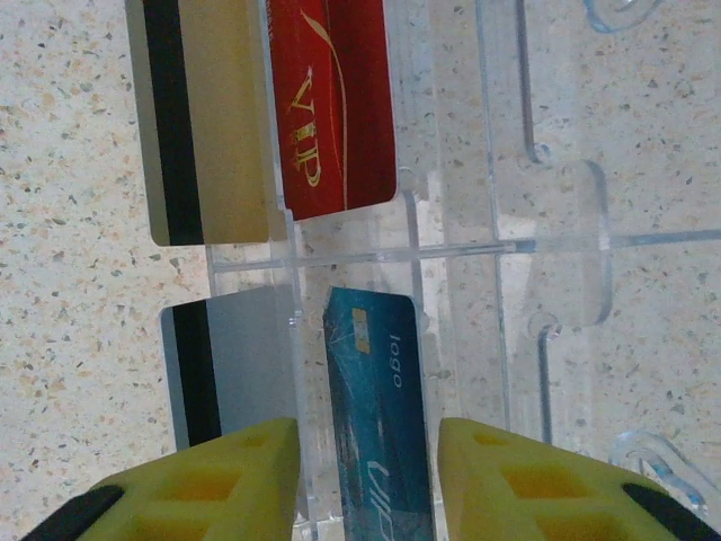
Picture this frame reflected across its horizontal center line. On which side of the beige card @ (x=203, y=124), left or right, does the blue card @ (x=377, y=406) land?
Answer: Right.
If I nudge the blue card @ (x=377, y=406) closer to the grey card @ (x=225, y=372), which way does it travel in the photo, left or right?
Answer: Left.
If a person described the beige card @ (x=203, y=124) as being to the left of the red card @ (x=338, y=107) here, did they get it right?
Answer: Yes.
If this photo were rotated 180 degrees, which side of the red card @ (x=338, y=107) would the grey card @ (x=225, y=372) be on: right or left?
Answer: Right.
